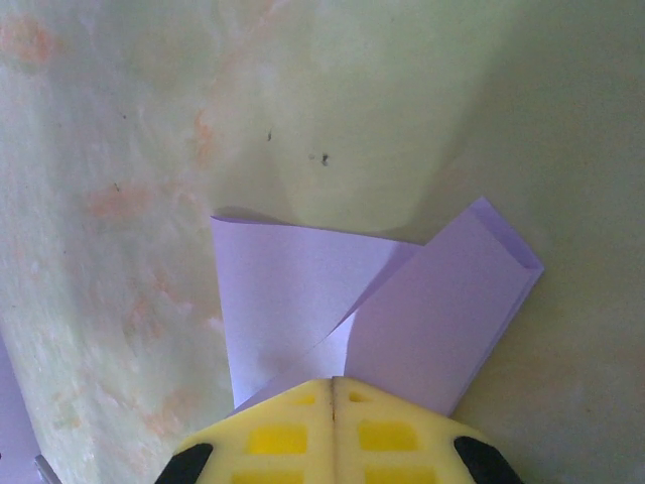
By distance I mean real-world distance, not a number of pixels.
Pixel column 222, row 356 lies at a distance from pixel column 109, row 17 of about 116 mm.
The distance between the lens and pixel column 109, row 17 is 125 mm.
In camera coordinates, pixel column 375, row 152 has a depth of 72 mm.
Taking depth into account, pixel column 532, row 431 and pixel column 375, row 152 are 55 mm apart.
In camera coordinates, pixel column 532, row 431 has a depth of 65 mm.
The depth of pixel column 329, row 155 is 80 mm.
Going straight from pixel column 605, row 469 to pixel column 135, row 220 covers 151 mm.
